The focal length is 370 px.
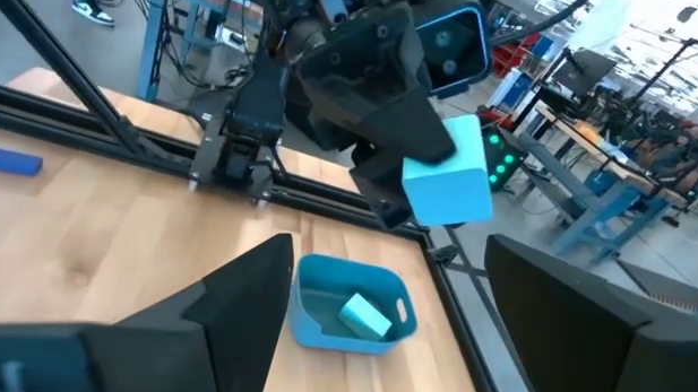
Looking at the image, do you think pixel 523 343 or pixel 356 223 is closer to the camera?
pixel 523 343

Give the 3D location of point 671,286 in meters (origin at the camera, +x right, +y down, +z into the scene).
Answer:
(3.074, 0.864, 3.426)

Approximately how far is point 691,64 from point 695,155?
900 millimetres

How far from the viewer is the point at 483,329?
1879mm

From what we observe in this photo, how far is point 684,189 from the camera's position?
9.663 ft

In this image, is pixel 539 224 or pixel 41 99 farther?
pixel 539 224

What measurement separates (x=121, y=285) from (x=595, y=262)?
3648mm

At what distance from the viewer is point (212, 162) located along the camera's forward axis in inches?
22.13

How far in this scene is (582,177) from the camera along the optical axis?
3.30m

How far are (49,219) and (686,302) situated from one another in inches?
177.91

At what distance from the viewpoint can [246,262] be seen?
0.288 ft

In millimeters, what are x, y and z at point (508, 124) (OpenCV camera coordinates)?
(1875, -837, 4253)

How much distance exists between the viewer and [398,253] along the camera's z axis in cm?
64.3

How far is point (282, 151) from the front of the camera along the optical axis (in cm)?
72.1

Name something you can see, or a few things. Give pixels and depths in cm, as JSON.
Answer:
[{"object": "block", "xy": [447, 171], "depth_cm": 13.9}]

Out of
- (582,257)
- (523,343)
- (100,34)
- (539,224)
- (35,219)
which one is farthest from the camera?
(539,224)

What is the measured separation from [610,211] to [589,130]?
848 millimetres

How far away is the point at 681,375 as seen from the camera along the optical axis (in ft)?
0.16
